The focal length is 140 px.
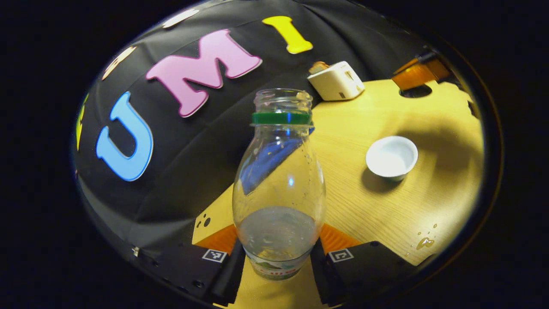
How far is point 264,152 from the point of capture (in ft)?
0.234

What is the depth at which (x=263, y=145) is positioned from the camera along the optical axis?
73 mm

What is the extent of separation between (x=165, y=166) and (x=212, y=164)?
7.79 inches

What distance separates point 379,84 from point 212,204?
1013 mm

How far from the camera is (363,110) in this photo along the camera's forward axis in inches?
14.44

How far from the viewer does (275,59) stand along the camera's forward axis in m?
0.424

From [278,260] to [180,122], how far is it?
0.501 meters

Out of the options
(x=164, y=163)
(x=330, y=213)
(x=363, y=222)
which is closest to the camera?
(x=363, y=222)

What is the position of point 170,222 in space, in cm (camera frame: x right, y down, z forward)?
(-55.0, 38.1, 46.5)

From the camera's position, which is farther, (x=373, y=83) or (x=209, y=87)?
(x=373, y=83)

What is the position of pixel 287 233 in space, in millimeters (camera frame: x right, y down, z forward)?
(5, 50, 69)

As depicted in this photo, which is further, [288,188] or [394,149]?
[394,149]

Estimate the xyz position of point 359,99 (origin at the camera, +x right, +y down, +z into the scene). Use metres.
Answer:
(0.321, -0.257, 0.431)

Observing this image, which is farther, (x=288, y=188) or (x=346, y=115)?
(x=346, y=115)

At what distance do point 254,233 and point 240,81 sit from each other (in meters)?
0.512

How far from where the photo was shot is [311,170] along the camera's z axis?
0.073 meters

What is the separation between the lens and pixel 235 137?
497mm

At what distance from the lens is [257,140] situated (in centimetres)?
7.6

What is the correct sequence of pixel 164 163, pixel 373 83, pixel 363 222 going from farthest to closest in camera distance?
1. pixel 373 83
2. pixel 164 163
3. pixel 363 222

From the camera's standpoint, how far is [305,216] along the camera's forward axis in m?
0.071

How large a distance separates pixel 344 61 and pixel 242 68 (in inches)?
15.63

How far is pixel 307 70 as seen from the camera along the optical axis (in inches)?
20.03

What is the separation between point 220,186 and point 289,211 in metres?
0.561
